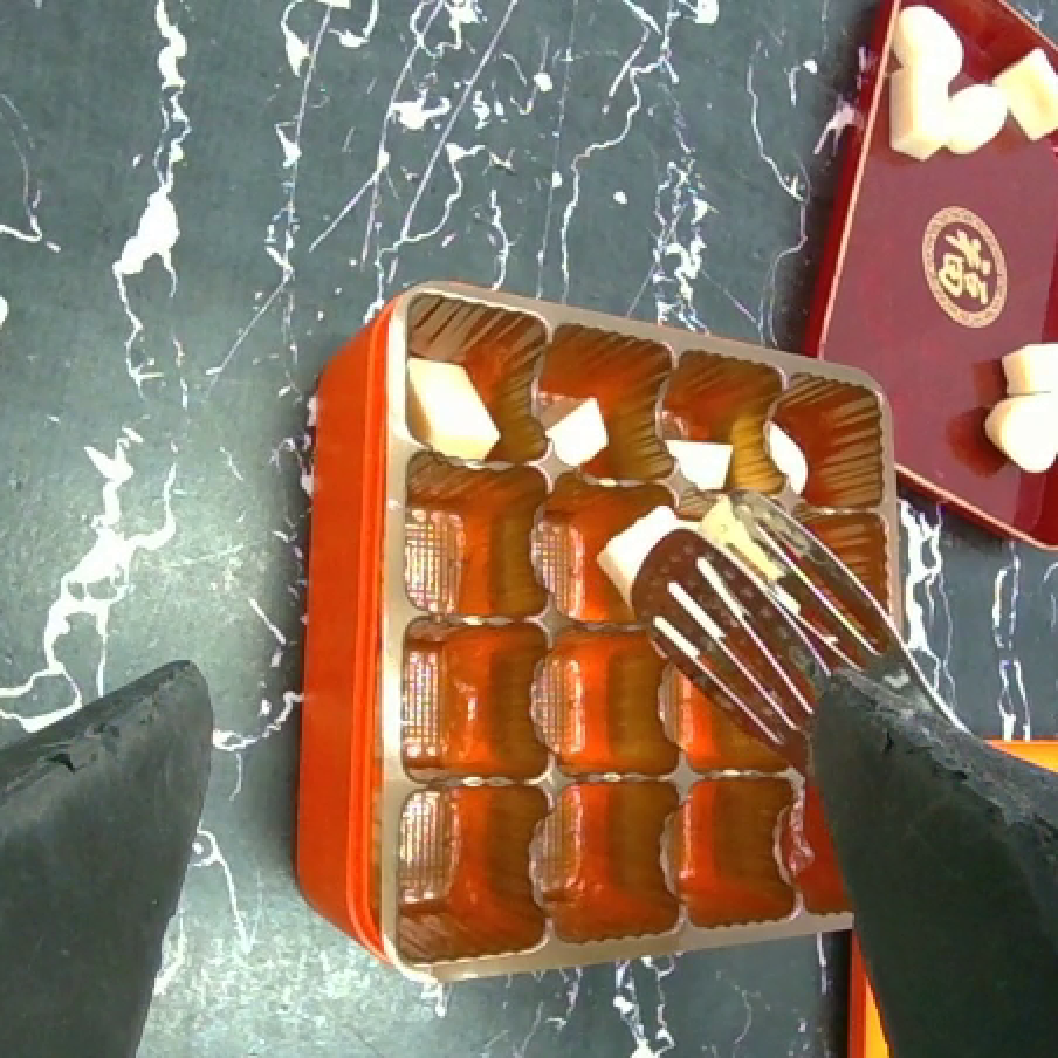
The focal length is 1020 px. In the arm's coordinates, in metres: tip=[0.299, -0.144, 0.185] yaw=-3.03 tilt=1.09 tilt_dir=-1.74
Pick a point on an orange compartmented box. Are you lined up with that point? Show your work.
Orange compartmented box: pixel (471, 747)
Going straight down, the gripper lands at: (245, 702)
Error right in the picture ≈ 0.062 m
Error up in the picture ≈ -0.013 m
Picture right, in the arm's axes = (cos(yaw), sin(yaw)) = (cos(-3.03), sin(-3.03)) = (-0.994, -0.111)
Picture up, in the arm's axes = (-sin(yaw), cos(yaw)) = (0.111, -0.994)
Move = error right × picture right + error up × picture up = 0.062 × (-0.994, -0.111) + (-0.013) × (0.111, -0.994) = (-0.063, 0.006) m
New position = tip + move = (0.299, -0.144) + (-0.063, 0.006) = (0.236, -0.138) m
Distance to move = √((-0.063)² + 0.006²) = 0.063 m
Lined up (within 0.02 m)? 0.063 ≥ 0.02, so no
